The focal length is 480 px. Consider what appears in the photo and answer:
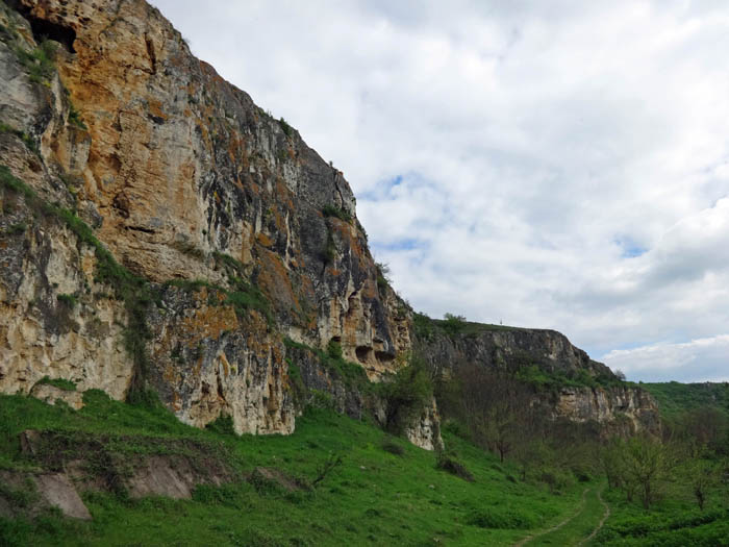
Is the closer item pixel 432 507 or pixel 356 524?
pixel 356 524

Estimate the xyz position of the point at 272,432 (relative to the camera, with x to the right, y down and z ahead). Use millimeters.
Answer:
(-5184, 8962, 27234)

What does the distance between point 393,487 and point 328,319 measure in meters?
23.9

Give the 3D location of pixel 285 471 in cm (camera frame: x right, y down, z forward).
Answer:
(-295, 743, 1817)

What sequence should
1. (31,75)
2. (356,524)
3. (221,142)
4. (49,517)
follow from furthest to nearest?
(221,142), (31,75), (356,524), (49,517)

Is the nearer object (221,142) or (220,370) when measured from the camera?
(220,370)

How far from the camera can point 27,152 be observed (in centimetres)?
1728

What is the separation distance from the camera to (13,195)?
593 inches

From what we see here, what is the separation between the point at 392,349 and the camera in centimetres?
5575

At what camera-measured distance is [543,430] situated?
261 ft

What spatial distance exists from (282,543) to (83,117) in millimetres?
22956

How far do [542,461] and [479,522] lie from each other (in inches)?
1528

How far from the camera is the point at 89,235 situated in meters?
19.2

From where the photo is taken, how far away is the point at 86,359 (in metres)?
17.5

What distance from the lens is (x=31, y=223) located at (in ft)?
50.2

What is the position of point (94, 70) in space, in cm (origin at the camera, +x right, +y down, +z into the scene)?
(-1429, -1074, 2561)

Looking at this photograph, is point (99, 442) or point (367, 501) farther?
point (367, 501)

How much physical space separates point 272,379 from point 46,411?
601 inches

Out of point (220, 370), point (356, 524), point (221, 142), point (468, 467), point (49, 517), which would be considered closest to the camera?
point (49, 517)

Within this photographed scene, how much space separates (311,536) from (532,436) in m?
64.3

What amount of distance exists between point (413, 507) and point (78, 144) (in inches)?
881

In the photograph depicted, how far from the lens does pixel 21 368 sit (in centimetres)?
1423

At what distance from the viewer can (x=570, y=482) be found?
151 ft
